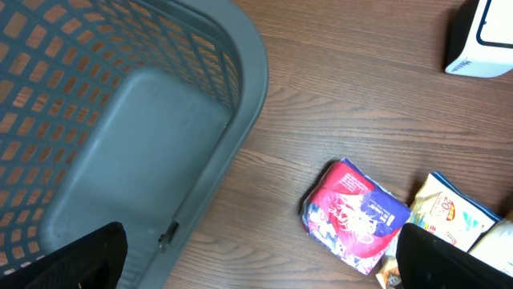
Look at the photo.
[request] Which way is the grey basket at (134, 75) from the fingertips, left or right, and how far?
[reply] About 214mm left, I think.
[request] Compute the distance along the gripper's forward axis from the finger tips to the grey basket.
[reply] The grey basket is 386mm ahead.
